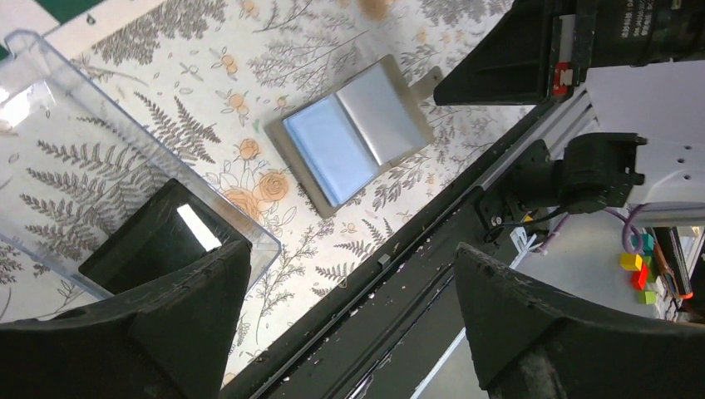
[request] For this image, determine the depth of point (475, 180).
[reply] 48.4 cm
[request] Give the 3D distance separating point (475, 180) and point (461, 330).
[reply] 19.5 cm
[request] Which sits further from the lens, point (508, 159) or point (586, 273)?
[reply] point (586, 273)
[request] Depth of point (461, 330) from the viewer?
[reply] 43.4 cm
[request] What's the camera's distance to point (669, 200)?
[reply] 37.6 cm
[request] Find the distance between point (470, 192) and the camera.
[reply] 47.5 cm
[request] From this vantage point, how far off is point (559, 170)?
[reply] 44.6 cm
[request] Distance between point (586, 273) and point (669, 200) please
[reply] 27.2 cm
